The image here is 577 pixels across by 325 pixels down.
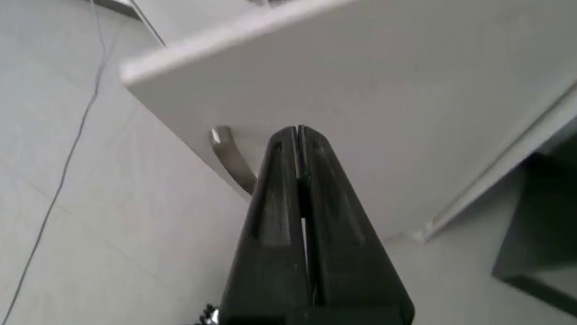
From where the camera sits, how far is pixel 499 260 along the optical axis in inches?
32.15

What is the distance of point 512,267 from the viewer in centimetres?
74.7

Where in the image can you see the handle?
(230, 157)

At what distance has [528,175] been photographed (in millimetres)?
902

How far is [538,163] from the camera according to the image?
877 millimetres

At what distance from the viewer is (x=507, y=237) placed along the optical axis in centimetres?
83.5
